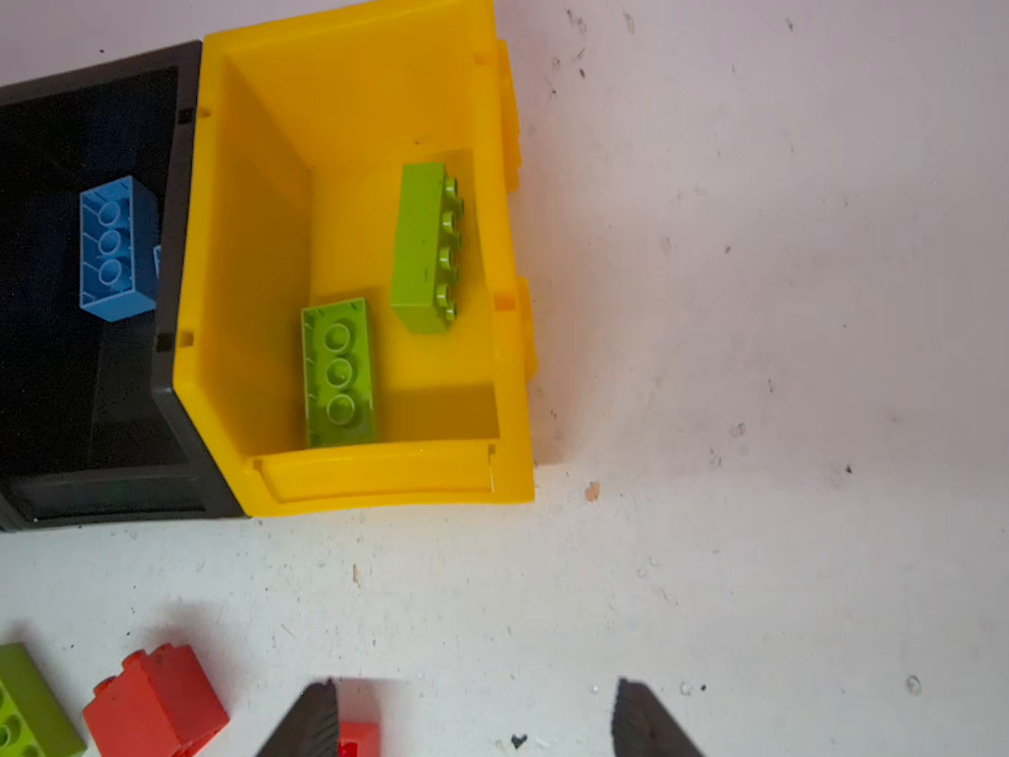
1. open gripper how much for the yellow bin near (x=341, y=95)?
1) 11.9 centimeters 2) 7.2 centimeters
1) 11.9 centimeters
2. What's the depth of the blue lego near (x=115, y=205) in this frame?
1) 29.0 centimeters 2) 17.9 centimeters
1) 29.0 centimeters
3. Compute the depth of the yellow bin near (x=341, y=95) in camera coordinates.
1) 24.5 centimeters 2) 15.7 centimeters 3) 38.4 centimeters
1) 24.5 centimeters
